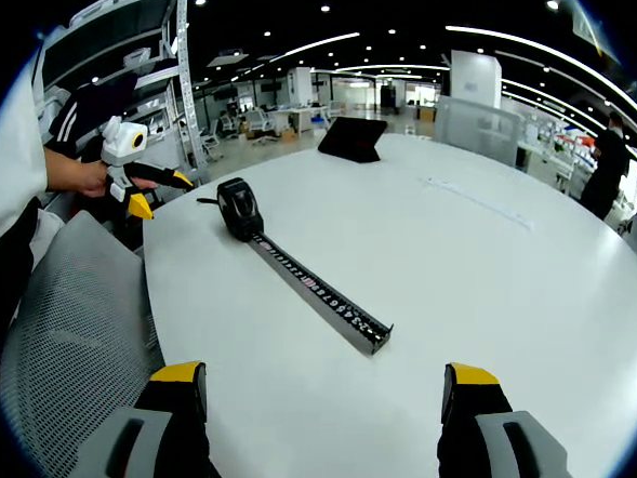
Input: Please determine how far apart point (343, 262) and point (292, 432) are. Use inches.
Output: Looks like 7.8 in.
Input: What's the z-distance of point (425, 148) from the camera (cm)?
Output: About 72.4 cm.
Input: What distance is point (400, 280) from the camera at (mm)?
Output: I'd estimate 246 mm.
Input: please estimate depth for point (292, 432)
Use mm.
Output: Looks like 126 mm.
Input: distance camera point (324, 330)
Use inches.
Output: Point (324, 330) sits about 8.0 in away.
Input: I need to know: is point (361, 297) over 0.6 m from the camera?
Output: No
